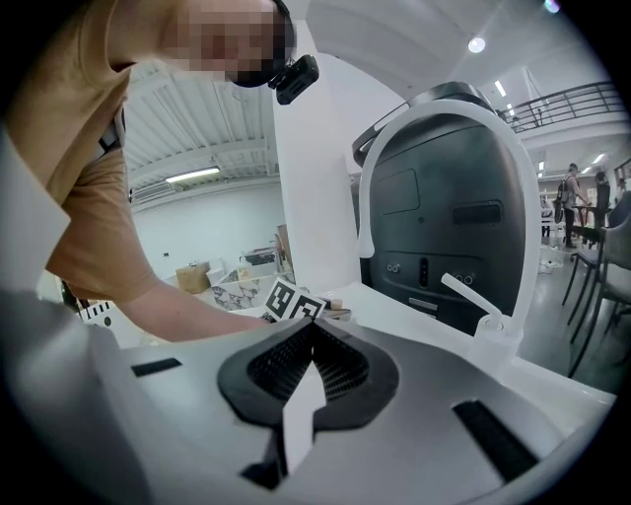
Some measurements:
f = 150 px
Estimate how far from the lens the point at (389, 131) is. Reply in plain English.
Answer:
5.7 inches.
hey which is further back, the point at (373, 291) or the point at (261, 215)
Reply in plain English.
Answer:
The point at (261, 215) lies farther out.
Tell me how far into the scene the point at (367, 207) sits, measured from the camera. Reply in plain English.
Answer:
Somewhere near 8.3 inches.
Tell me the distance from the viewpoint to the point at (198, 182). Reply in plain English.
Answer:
I'd say 128.8 inches.
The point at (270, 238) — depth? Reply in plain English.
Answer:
I'd say 154.4 inches.
